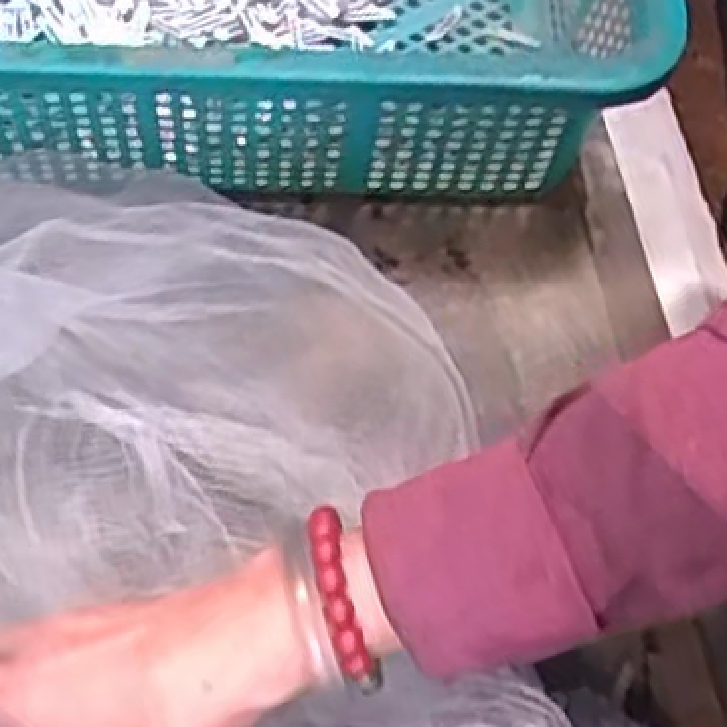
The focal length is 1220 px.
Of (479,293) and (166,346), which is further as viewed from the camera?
(479,293)

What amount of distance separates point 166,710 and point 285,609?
49 mm

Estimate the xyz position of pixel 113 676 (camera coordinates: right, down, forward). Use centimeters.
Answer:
(-8.2, 10.1, 40.1)

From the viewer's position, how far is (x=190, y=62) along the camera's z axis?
1.648 feet

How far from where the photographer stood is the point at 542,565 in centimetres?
37.9

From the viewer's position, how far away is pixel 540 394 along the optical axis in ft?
1.907

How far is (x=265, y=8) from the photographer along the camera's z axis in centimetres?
66.3

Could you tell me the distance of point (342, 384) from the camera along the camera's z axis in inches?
21.47

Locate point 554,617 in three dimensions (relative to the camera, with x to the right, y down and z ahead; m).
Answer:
(0.057, 0.077, 0.385)

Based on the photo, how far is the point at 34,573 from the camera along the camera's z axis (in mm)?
489

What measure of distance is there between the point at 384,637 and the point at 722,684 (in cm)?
21.4

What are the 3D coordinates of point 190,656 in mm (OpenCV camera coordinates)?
(-56, 93, 395)

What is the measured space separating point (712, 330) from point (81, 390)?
0.241 m

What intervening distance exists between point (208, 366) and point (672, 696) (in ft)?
0.786

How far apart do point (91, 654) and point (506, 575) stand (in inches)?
5.50

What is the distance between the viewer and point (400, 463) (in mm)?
525

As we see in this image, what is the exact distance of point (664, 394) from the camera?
0.374 meters

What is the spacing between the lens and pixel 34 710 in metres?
0.407

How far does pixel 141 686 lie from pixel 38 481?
145 mm

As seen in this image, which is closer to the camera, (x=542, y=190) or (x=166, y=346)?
(x=166, y=346)
